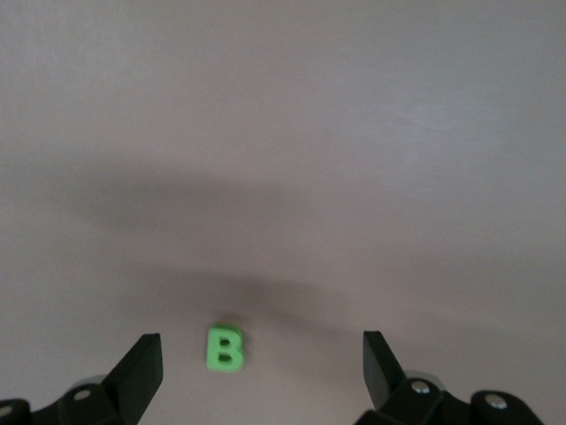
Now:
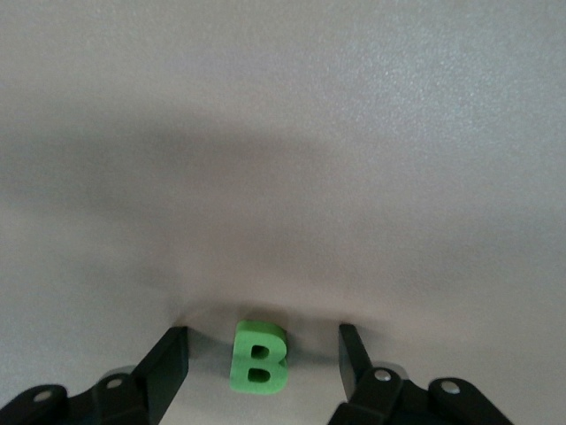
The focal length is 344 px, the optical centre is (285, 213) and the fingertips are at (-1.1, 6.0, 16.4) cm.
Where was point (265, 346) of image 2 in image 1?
[227, 339]
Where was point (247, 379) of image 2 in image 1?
[217, 362]
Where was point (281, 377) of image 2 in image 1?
[240, 360]
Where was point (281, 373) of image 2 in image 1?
[240, 357]
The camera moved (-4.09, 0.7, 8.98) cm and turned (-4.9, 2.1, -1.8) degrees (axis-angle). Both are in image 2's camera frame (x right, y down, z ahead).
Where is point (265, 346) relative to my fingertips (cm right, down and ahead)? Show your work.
Match in image 1: (227, 339)
Lens distortion: small
Corrected for the turn = (227, 339) rotated by (4.9, -2.1, 1.8) degrees = (212, 305)
Disparity in x = 212 - 265 = -53 px
Pixels from centre = 212 - 285 = -73 px
Depth = (focal length × move right - pixels from centre × move ahead) / disparity = (344 × (-4.09) - (-73) × 8.98) / (-53) = (-1406.96 - (-655.54)) / (-53) = -751.42 / (-53) = 14.2 cm
Right of the camera = (x - centre x) × depth / focal length = (265 - 285) × 14.2 / 344 = -0.8 cm
Down from the camera = (y - centre y) × depth / focal length = (346 - 213) × 14.2 / 344 = 5.5 cm
From the fingertips = (right, down, depth) - fingertips = (-0.8, 5.5, 14.2) - (-1.1, 6.0, 16.4) = (0.3, -0.5, -2.2) cm
Between the fingers? yes
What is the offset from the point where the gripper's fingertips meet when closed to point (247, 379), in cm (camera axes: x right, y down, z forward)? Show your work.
Match in image 1: (217, 362)
Lens distortion: small
Corrected for the turn = (217, 362) rotated by (4.9, -2.1, 1.8) degrees = (202, 327)
Disparity in y = 327 - 379 = -52 px
Pixels from centre = 327 - 213 = 114 px
Depth = (focal length × move down - pixels from centre × move ahead) / disparity = (344 × 0.7 - 114 × 8.98) / (-52) = (240.8 - 1023.72) / (-52) = -782.92 / (-52) = 15.1 cm
Right of the camera = (x - centre x) × depth / focal length = (247 - 285) × 15.1 / 344 = -1.7 cm
Down from the camera = (y - centre y) × depth / focal length = (379 - 213) × 15.1 / 344 = 7.3 cm
From the fingertips = (right, down, depth) - fingertips = (-1.7, 7.3, 15.1) - (-1.1, 6.0, 16.4) = (-0.6, 1.3, -1.3) cm
Between the fingers? maybe
